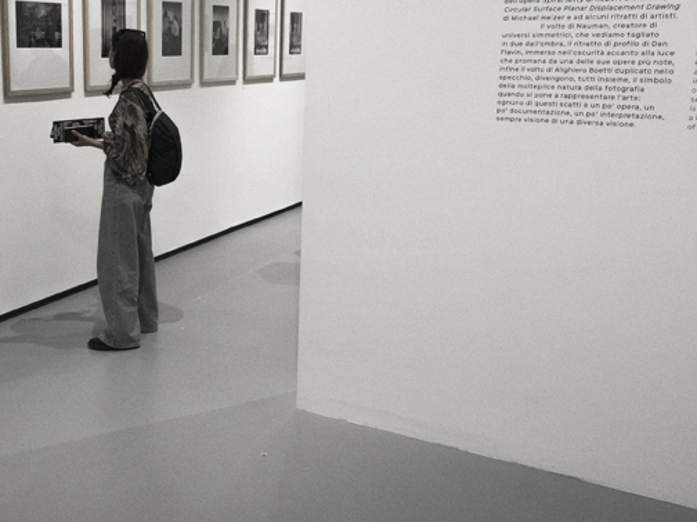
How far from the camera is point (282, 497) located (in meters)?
3.29

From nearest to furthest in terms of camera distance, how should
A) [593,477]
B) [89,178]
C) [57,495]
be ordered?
1. [57,495]
2. [593,477]
3. [89,178]

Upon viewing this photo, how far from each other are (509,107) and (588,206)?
489 millimetres

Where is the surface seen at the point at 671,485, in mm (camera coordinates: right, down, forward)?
(1215, 862, 3595)

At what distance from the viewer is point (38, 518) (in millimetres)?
2952

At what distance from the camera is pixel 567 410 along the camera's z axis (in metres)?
3.66

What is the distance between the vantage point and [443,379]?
3833 mm

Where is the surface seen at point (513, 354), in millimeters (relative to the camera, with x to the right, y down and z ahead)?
(658, 379, 3681)

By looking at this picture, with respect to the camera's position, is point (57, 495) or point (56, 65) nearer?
point (57, 495)

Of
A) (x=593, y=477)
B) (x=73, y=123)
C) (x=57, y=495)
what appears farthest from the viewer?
(x=73, y=123)

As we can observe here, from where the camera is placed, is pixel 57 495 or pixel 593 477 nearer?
pixel 57 495

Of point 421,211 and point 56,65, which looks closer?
point 421,211

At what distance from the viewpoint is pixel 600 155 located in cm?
335

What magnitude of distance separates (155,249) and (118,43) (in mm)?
2639

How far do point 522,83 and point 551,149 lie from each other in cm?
28

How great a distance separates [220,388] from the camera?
427cm

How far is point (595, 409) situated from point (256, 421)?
1455mm

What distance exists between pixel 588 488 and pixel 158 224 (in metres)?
4.04

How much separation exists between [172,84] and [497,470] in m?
4.10

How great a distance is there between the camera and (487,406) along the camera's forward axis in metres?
3.79

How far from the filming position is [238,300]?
578 centimetres

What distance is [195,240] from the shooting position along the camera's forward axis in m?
7.27

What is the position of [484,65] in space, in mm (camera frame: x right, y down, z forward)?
(525, -796, 3412)
